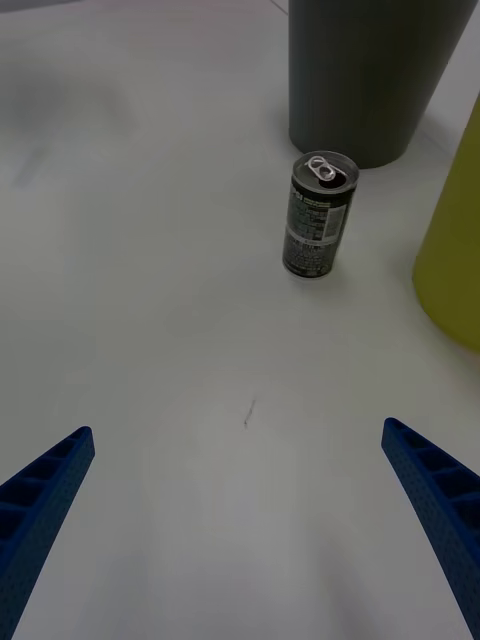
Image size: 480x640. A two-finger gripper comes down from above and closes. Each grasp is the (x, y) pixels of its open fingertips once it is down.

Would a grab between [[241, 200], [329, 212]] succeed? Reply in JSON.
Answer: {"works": false, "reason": "finger_hits_object"}

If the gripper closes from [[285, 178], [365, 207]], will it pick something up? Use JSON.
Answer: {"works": true}

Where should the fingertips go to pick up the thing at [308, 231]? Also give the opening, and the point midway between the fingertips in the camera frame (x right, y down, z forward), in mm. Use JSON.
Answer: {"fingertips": [[275, 193], [362, 210]], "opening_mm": 74, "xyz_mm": [70, -103, 332]}

